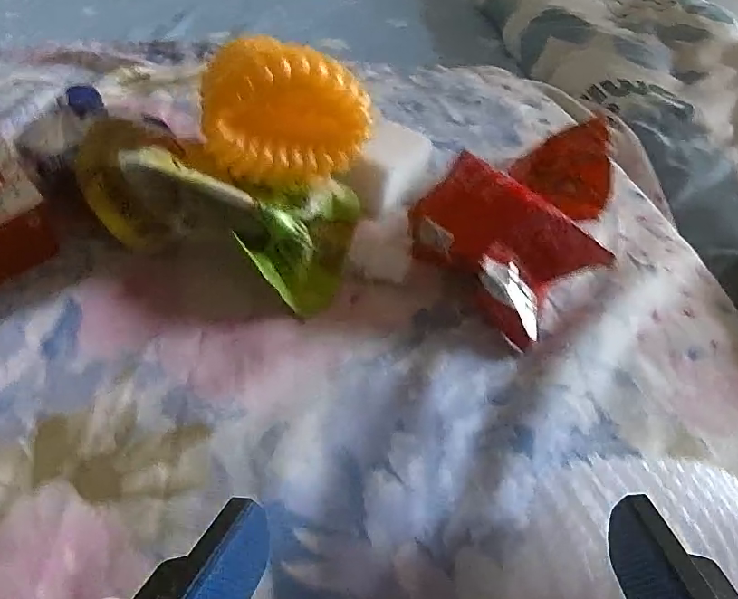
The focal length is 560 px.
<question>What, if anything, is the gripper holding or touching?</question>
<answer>Nothing visible</answer>
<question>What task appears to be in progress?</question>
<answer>The open gripper appears to be approaching a group of small objects, possibly to pick one up.</answer>
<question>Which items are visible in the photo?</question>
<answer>Ridged orange object, green wrapper, crumpled red wrapper, yellow ring-shaped object, white block, patterned fabric, gripper fingers</answer>
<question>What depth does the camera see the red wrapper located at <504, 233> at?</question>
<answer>Roughly 0.225 meters.</answer>
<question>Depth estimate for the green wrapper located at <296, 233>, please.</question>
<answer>Roughly 0.219 meters.</answer>
